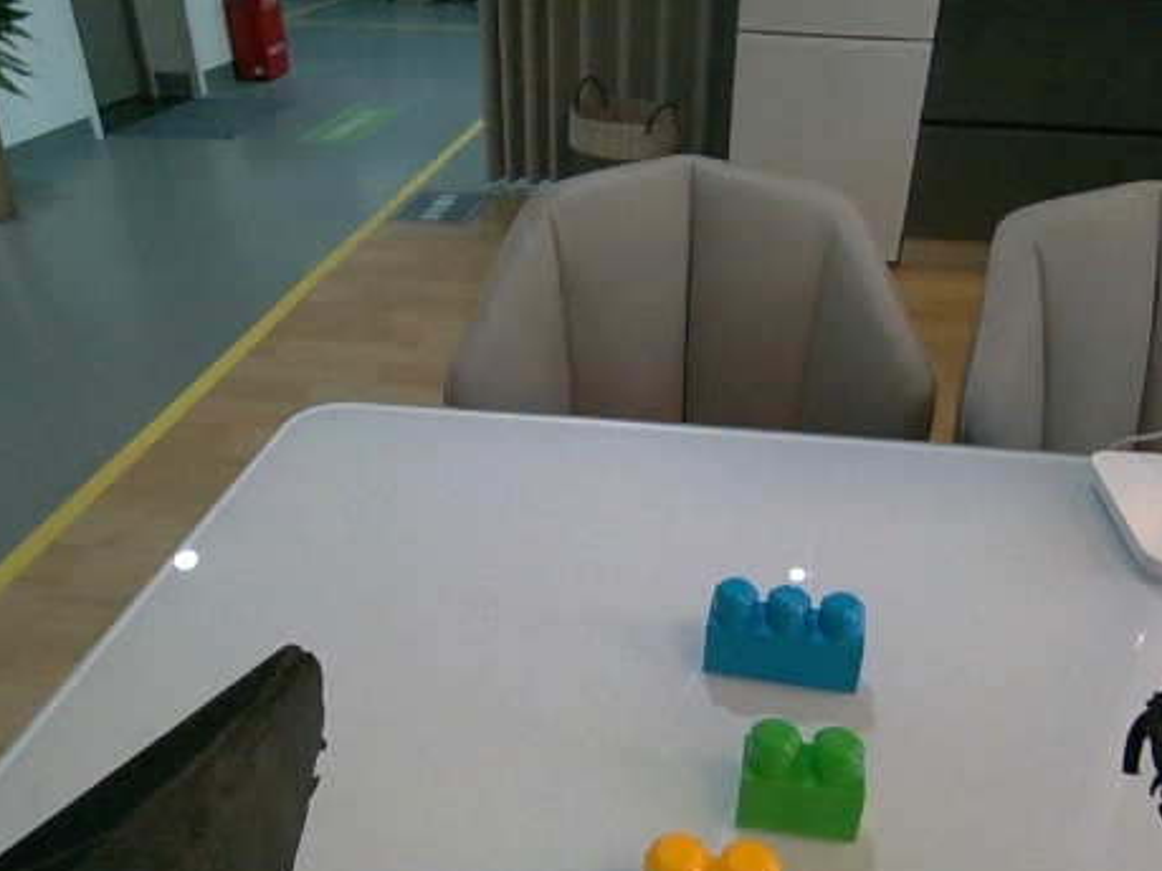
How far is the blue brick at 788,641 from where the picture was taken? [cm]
59.6 cm
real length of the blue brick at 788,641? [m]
0.092 m
